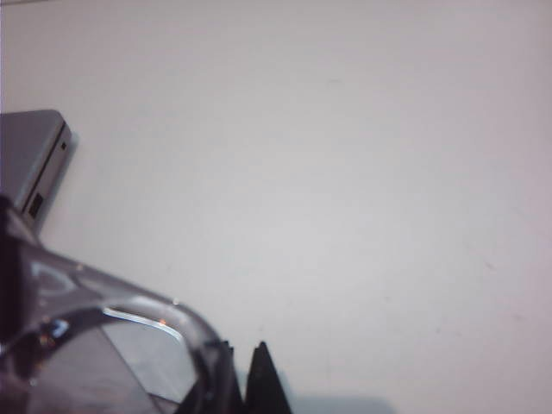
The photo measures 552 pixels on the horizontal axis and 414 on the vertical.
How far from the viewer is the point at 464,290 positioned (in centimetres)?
16.6

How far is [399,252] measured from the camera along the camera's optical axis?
0.179m

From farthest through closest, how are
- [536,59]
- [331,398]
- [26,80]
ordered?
[26,80] → [536,59] → [331,398]

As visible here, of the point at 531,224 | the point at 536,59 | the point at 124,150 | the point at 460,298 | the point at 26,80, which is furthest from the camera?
the point at 26,80

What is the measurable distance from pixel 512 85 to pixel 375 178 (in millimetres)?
122

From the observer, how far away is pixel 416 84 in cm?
25.8

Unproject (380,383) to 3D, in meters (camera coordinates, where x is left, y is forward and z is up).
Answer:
(-0.037, 0.145, -0.065)

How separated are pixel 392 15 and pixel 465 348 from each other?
0.877ft

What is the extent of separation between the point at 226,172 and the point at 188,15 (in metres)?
0.199

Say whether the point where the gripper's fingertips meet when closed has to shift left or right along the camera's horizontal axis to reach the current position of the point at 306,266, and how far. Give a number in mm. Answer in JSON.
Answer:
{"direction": "right", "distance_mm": 21}

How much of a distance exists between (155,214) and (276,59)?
6.08 inches

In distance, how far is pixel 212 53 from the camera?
301 mm

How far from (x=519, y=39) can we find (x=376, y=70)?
110 millimetres

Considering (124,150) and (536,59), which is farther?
(536,59)

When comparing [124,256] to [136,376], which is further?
[124,256]

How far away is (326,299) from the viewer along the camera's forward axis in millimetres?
167

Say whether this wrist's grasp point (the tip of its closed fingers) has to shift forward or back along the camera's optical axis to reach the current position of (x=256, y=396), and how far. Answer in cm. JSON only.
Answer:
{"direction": "back", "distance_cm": 1.7}

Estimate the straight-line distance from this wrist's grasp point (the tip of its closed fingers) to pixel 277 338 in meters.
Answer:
0.065

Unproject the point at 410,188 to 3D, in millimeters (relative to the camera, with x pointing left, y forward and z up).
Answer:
(-67, 203, 9)

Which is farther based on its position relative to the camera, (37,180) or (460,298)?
(37,180)

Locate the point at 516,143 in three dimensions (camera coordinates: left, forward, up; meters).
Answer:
(-0.130, 0.217, 0.034)

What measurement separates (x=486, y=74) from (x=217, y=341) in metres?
0.236

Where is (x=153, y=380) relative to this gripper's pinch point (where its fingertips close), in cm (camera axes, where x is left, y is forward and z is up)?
(3.8, 5.1, -2.8)

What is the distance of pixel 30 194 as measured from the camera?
196 mm

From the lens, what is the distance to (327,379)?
0.147 m

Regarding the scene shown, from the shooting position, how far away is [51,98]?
10.94 inches

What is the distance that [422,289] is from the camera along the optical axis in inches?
6.58
